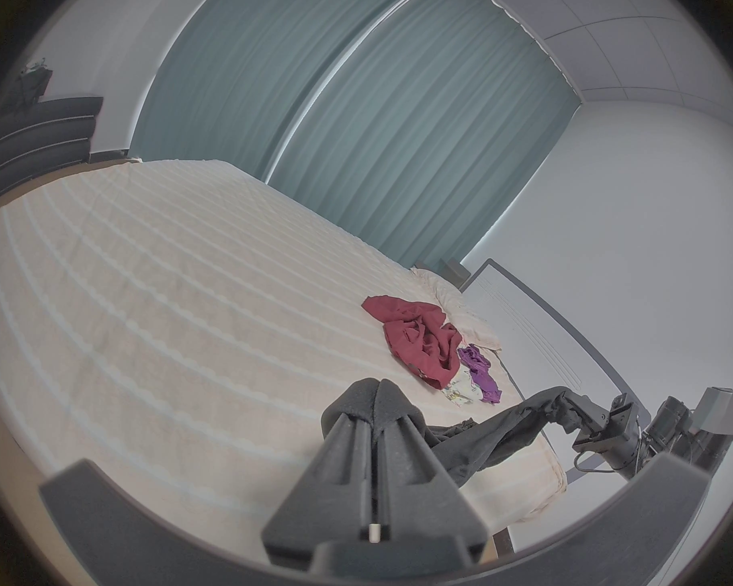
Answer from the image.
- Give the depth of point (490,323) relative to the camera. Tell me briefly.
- Roughly 1.24 meters from the viewpoint.
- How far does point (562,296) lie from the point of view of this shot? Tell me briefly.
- Approximately 0.89 meters.
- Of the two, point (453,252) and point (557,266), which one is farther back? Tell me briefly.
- The more distant is point (453,252).
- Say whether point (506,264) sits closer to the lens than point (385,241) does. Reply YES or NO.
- YES
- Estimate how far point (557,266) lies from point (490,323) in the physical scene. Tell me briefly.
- Approximately 0.56 meters.
